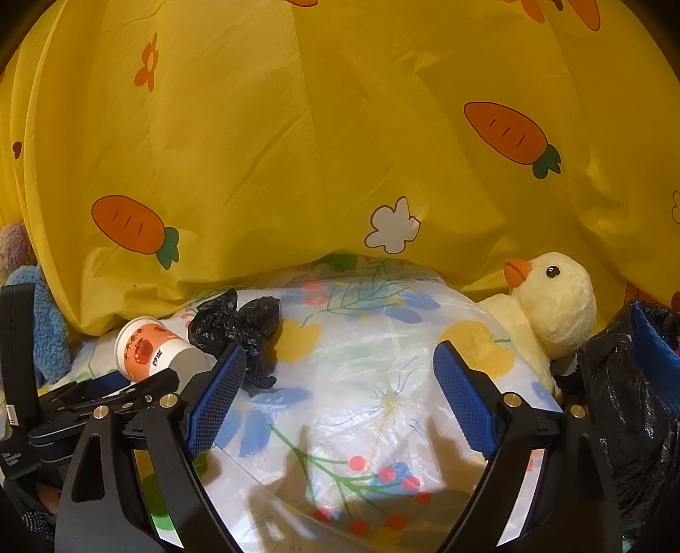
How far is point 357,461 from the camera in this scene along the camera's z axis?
0.150 meters

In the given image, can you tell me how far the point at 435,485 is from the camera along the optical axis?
0.407 ft

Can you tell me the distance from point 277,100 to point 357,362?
23.7 cm

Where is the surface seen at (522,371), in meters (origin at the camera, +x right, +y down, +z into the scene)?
(0.168, 0.085, 0.186)

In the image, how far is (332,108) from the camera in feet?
0.626

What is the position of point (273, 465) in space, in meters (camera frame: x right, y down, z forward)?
(-0.047, 0.136, 0.152)

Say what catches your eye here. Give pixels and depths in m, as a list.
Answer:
- cup [147, 355]: 0.162 m
- wad [238, 328]: 0.227 m
- plush yellow duck [553, 306]: 0.225 m

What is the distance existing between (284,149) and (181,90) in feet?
0.433

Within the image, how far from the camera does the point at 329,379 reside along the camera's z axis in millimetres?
215

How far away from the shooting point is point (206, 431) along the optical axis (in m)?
0.069

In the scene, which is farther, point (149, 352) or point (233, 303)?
point (233, 303)

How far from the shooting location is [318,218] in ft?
0.825

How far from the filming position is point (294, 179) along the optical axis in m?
0.223

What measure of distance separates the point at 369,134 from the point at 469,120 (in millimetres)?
183

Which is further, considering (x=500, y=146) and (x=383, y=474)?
(x=500, y=146)

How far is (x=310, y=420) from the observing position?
7.26 inches

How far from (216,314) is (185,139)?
0.590 ft
